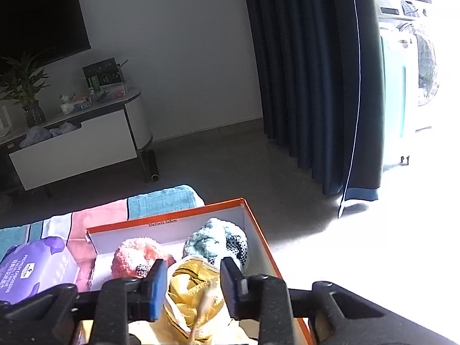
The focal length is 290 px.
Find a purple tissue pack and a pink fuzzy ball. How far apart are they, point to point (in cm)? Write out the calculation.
Purple tissue pack: at (32, 267), depth ≈ 31.0 cm
Pink fuzzy ball: at (134, 257), depth ≈ 30.6 cm
Difference across the image ≈ 13.4 cm
Depth difference = 31.0 − 30.6 = 0.4 cm
Straight-line distance = √(difference across the image² + depth difference²) = √(13.4² + 0.4²) = 13.4 cm
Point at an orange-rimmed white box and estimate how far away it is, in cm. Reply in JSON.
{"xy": [171, 228], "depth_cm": 40.7}
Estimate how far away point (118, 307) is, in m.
0.075
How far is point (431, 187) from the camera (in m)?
1.000
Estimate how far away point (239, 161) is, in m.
1.490
